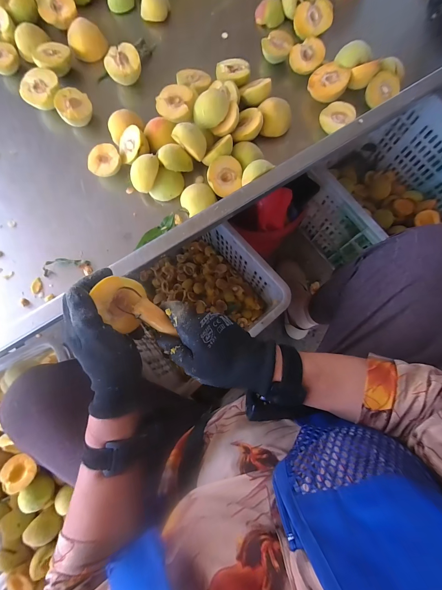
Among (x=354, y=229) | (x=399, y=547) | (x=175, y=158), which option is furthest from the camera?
(x=354, y=229)

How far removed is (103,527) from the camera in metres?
0.25

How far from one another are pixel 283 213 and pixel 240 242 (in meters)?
0.11

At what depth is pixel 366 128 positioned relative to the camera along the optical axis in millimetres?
399

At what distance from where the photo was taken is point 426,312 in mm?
312

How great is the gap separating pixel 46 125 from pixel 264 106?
40.5cm

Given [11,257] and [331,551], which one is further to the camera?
[11,257]

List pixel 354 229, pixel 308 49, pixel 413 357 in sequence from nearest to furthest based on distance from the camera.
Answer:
pixel 413 357 → pixel 308 49 → pixel 354 229

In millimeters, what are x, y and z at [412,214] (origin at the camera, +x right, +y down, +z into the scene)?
(518, -219, 686)

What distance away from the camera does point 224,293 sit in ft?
2.33

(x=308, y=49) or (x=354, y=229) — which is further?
(x=354, y=229)

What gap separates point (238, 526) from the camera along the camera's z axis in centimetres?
19.9

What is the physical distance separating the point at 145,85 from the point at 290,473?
25.43 inches

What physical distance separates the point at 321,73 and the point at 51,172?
0.50m

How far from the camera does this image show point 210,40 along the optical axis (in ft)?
1.62

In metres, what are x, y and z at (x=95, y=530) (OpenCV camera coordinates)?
(-0.121, 0.227, 0.244)

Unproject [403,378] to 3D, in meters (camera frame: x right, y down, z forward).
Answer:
(0.183, 0.083, 0.255)

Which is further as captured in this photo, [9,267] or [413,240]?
[9,267]

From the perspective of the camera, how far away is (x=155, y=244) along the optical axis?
1.211ft

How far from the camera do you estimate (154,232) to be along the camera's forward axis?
420 mm

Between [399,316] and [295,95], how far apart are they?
435mm

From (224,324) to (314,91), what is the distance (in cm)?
44.2

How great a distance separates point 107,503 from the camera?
0.26 m
